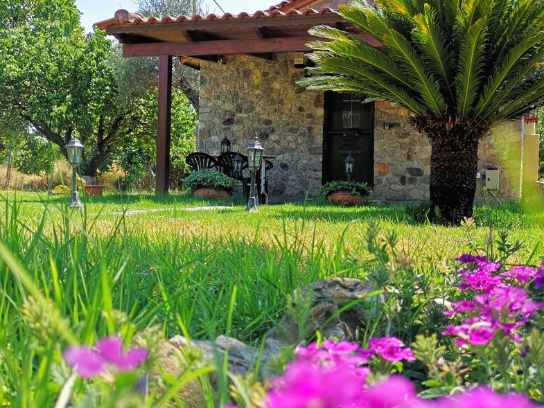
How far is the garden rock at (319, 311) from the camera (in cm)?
181.2
